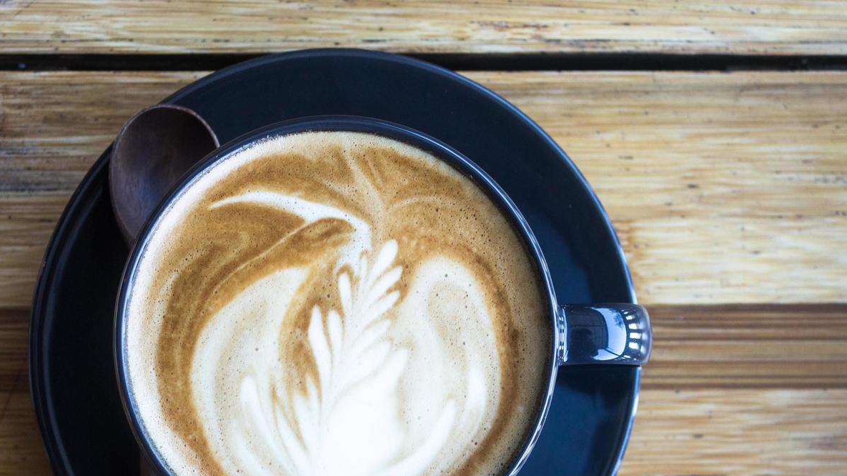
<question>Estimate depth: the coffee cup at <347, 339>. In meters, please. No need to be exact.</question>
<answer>0.25 meters</answer>
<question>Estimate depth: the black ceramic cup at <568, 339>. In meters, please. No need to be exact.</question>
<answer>0.24 meters</answer>
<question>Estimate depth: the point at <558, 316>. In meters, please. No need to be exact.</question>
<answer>0.24 meters</answer>
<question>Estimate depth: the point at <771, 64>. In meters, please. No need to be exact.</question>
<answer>0.30 meters</answer>
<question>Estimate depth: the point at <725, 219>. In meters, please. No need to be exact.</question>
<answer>0.30 meters</answer>
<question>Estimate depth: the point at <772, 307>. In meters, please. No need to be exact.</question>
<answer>0.30 meters</answer>
